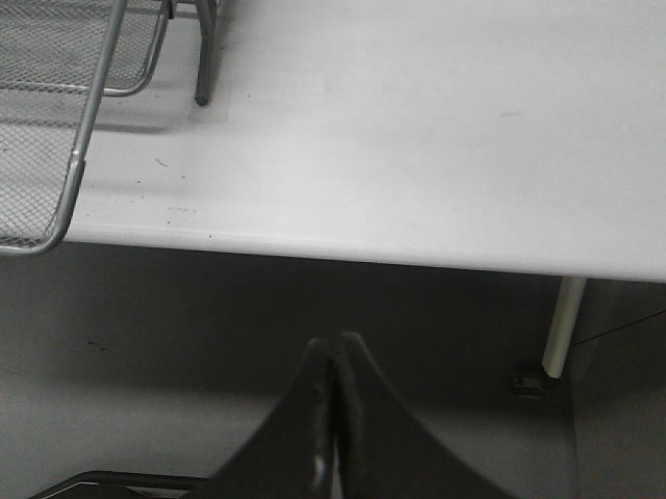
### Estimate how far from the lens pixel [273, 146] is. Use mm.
About 396 millimetres

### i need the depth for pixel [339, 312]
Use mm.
About 1055 millimetres

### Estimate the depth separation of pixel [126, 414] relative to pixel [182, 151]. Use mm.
About 599 millimetres

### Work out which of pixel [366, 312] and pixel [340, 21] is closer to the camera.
Pixel [340, 21]

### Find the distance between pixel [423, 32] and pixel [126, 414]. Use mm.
About 889 millimetres

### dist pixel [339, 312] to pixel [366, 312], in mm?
About 56 millimetres

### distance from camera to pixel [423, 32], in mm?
About 437 millimetres

